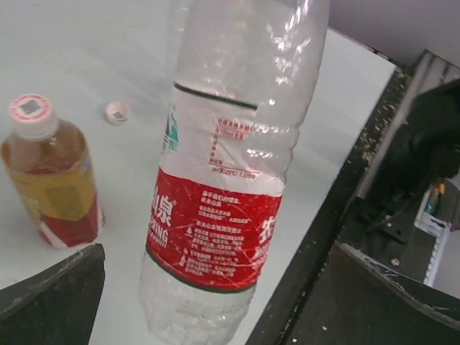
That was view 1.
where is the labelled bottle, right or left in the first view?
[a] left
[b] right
[a] left
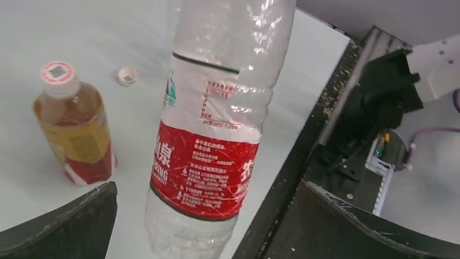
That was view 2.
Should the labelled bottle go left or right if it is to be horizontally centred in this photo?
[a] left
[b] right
[b] right
